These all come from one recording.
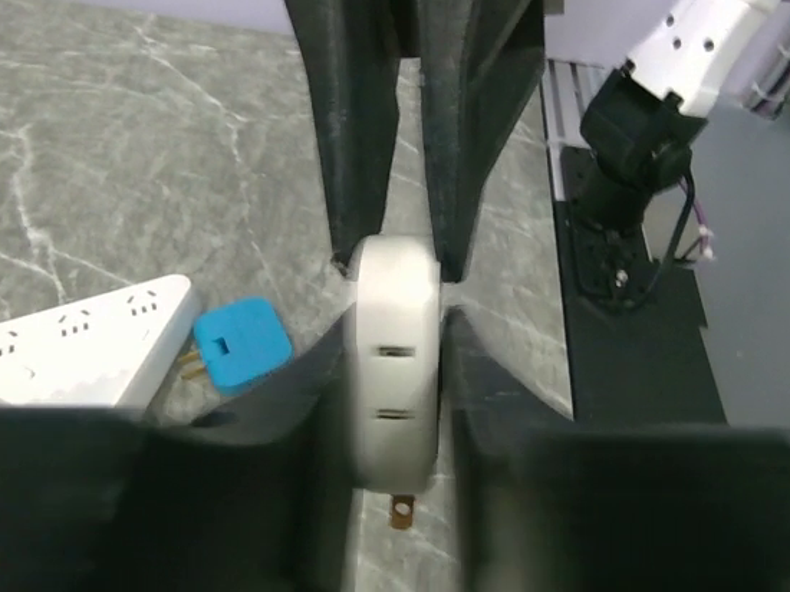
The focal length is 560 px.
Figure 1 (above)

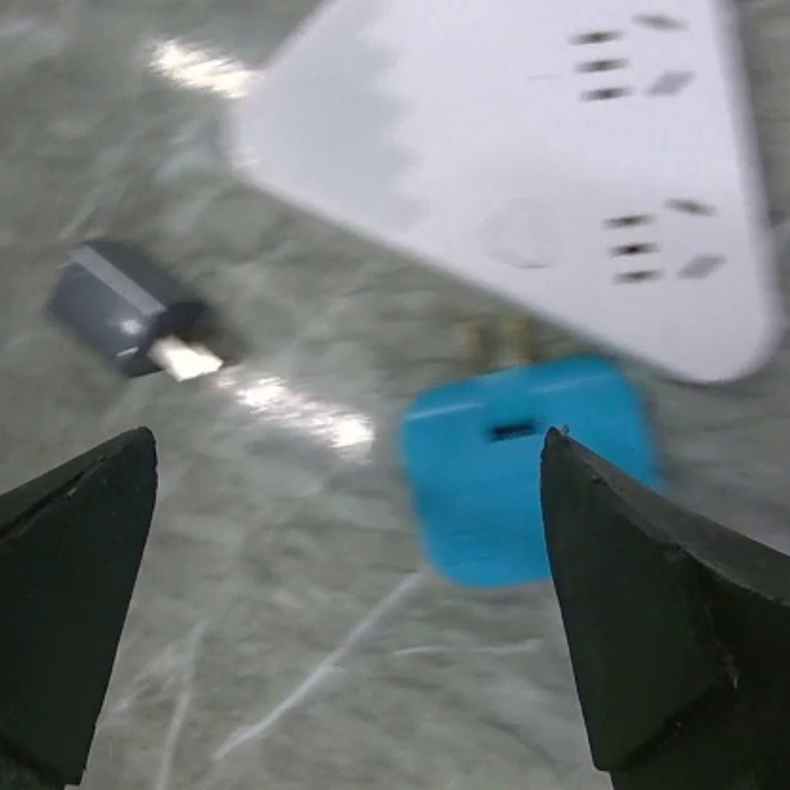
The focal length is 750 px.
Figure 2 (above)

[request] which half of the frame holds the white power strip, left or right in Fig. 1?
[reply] left
